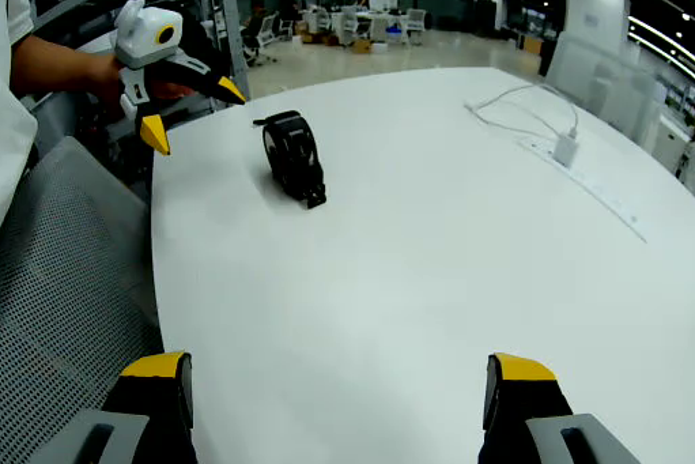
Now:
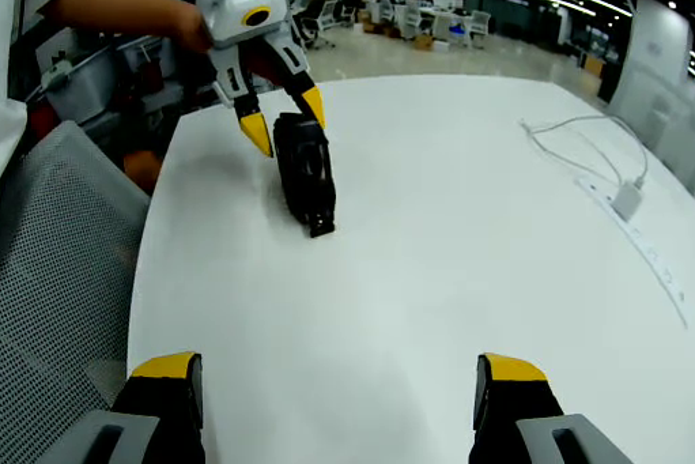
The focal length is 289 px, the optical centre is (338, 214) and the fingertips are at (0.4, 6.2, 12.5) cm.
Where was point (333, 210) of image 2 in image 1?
[323, 184]
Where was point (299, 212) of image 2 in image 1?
[295, 191]
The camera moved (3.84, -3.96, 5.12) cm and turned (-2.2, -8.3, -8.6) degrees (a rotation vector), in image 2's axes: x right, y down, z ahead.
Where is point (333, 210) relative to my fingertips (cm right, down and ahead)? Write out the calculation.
Same point in image 1: (323, 184)
Lens distortion: small
Corrected for the turn = (323, 184) rotated by (2.2, 8.3, 8.6) degrees = (370, 174)
Shift in x = 370 - 333 = 37 px
Pixels from centre = 370 - 338 = 32 px
Depth = (focal length * move right - pixels from centre * move ahead) / shift = (289 * 3.84 - 32 * 5.12) / 37 = (1109.76 - 163.84) / 37 = 945.92 / 37 = 25.6 cm
Right of the camera = (x - centre x) * depth / focal length = (333 - 338) * 25.6 / 289 = -0.4 cm
Down from the camera = (y - centre y) * depth / focal length = (210 - 214) * 25.6 / 289 = -0.4 cm
From the fingertips = (right, down, depth) - fingertips = (-0.4, -0.4, 25.6) - (0.4, 6.2, 12.5) = (-0.8, -6.6, 13.1) cm
Between the fingers? no
